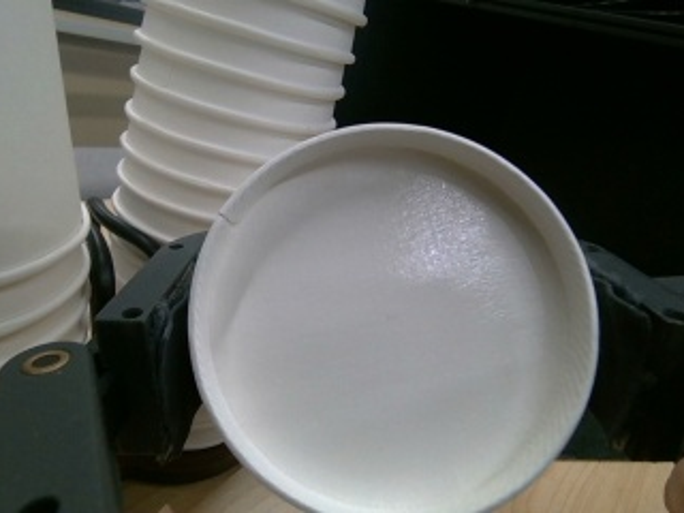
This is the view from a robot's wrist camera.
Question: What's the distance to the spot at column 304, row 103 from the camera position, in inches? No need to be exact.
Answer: 7

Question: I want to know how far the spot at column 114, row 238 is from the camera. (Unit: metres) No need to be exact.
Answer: 0.19

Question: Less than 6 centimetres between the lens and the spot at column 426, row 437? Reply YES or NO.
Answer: NO

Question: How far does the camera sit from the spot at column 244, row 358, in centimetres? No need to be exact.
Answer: 8

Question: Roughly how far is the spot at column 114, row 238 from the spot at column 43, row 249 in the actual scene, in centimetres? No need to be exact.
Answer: 7

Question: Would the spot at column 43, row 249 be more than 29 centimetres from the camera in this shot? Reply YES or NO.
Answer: NO

